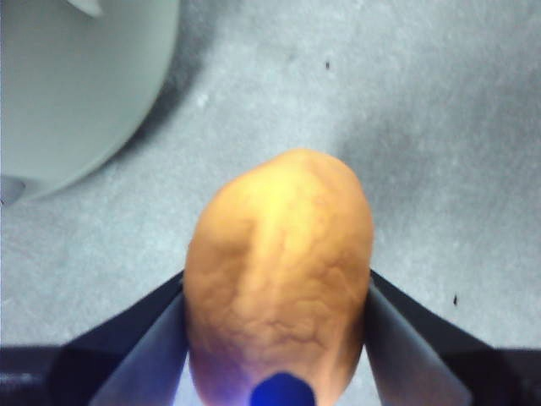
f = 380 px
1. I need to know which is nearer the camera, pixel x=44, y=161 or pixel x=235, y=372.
pixel x=235, y=372
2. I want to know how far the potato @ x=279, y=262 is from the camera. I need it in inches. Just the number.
3.5
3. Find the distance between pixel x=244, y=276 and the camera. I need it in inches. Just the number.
3.5
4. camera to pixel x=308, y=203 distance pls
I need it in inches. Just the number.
3.8
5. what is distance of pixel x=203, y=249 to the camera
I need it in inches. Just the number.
3.9
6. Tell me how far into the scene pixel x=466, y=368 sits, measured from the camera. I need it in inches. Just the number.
2.7
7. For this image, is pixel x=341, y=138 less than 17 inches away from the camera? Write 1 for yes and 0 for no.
1
